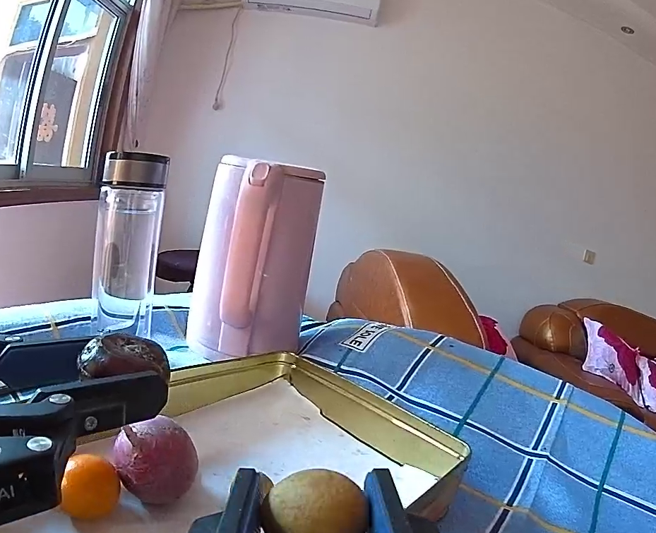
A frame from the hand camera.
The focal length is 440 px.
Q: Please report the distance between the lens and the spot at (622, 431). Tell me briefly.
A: The spot at (622, 431) is at a depth of 34 centimeters.
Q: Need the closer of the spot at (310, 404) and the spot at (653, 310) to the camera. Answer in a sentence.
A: In the comparison between the spot at (310, 404) and the spot at (653, 310), the closer to the camera is the spot at (310, 404).
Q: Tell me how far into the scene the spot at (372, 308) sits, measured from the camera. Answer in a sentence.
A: From where the picture was taken, the spot at (372, 308) is about 159 centimeters away.
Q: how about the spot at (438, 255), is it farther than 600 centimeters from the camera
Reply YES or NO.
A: NO
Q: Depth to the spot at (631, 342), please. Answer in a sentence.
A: The image puts the spot at (631, 342) at a depth of 231 centimeters.
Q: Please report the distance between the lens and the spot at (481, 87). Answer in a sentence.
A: Along the camera's viewing axis, the spot at (481, 87) is 244 centimeters out.
